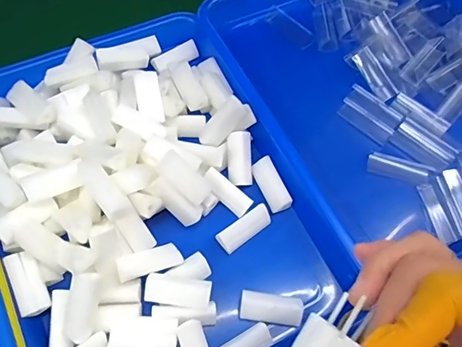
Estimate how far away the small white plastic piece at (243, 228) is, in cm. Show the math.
Edge pixels: (221, 246), (268, 212)
Physical span ≈ 4.7 cm
Span in the image = √((268 − 221)² + (246 − 212)²) = 58 px
Focal length ≈ 440 px
Distance = focal length × physical span ÷ span in the image = 440 × 4.7 ÷ 58 = 35.7 cm
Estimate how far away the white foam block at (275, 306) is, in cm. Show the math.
Edge pixels: (240, 303), (303, 313)
Physical span ≈ 4.8 cm
Span in the image = √((303 − 240)² + (313 − 303)²) = 64 px
Distance = focal length × physical span ÷ span in the image = 440 × 4.8 ÷ 64 = 33.0 cm
